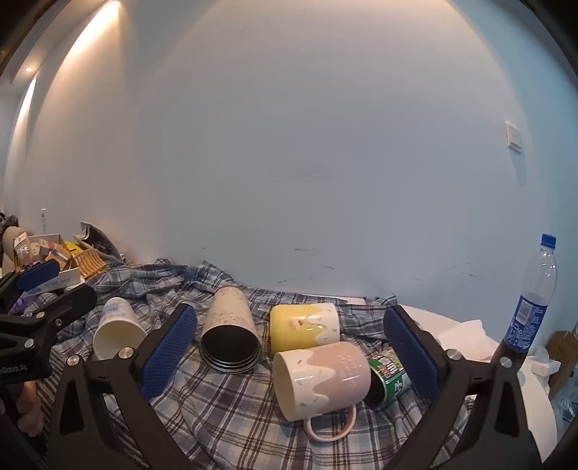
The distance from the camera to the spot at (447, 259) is 500 millimeters.
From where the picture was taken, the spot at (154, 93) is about 483 millimeters away.
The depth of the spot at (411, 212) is 489 millimeters.
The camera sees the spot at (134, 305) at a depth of 387 millimeters.
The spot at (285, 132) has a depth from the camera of 483 millimeters.
